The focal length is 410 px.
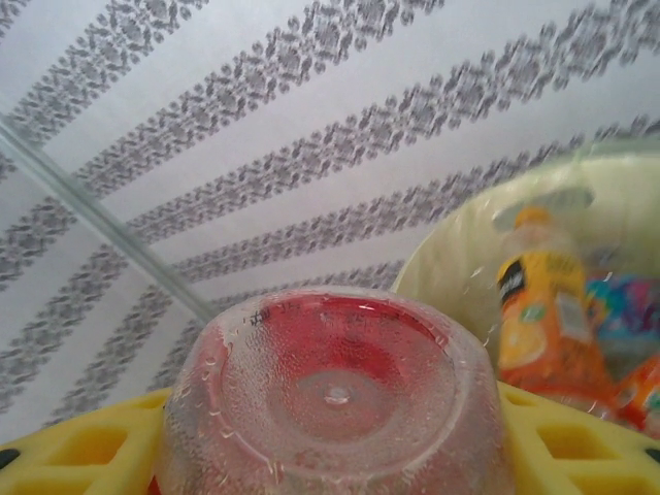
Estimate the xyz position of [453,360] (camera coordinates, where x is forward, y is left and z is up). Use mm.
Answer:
(87, -27, -23)

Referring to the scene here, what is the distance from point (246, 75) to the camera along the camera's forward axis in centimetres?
53.9

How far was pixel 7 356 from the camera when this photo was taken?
0.691 m

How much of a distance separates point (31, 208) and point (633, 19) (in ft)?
3.100

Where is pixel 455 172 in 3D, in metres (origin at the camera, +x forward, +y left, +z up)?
(0.549, -0.170, 0.107)

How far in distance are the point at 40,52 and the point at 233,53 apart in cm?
33.2

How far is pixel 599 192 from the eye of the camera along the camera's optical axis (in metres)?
0.355

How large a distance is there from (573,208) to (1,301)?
871mm

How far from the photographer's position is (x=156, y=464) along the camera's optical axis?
0.220 feet

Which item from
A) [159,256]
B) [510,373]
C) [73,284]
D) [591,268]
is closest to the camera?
[510,373]

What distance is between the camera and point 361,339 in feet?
0.316

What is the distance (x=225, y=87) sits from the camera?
0.560m

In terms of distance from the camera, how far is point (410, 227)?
25.30 inches

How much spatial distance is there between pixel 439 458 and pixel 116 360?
914mm

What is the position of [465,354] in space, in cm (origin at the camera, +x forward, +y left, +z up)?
(8.9, -3.0, -2.2)

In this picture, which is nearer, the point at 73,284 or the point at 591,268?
the point at 591,268

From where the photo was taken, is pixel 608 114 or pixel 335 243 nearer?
pixel 608 114

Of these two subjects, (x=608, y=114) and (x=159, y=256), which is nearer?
(x=608, y=114)

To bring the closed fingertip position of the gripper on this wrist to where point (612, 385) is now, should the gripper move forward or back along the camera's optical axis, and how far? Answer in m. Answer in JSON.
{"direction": "forward", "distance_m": 0.138}

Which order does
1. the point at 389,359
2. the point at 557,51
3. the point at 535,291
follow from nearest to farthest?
1. the point at 389,359
2. the point at 535,291
3. the point at 557,51

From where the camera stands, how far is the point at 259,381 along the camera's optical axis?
82 millimetres

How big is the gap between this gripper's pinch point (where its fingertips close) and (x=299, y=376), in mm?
12

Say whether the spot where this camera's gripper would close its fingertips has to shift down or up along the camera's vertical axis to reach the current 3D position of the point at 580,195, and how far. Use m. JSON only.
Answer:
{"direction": "up", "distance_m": 0.087}

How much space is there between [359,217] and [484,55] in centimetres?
29.7

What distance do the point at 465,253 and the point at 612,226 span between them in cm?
13.2

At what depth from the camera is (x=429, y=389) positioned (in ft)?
0.270

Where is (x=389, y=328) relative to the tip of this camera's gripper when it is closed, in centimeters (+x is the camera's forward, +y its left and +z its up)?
(0.4, -1.4, 1.7)
